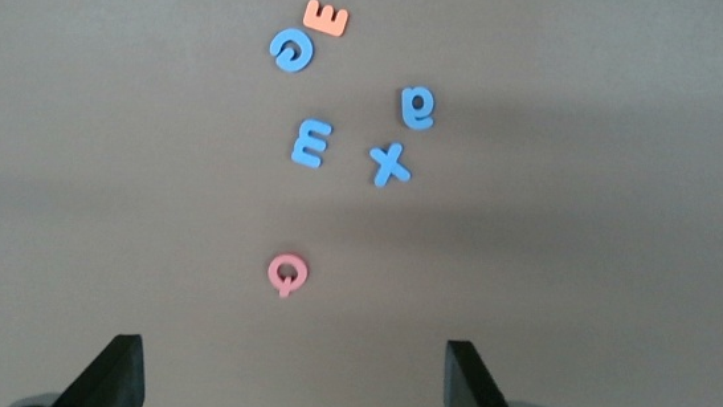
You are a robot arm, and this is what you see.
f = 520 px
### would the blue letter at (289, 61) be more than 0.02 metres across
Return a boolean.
true

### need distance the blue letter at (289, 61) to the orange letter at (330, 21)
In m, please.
0.044

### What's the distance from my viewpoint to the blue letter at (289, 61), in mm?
400

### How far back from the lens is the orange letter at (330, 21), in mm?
393

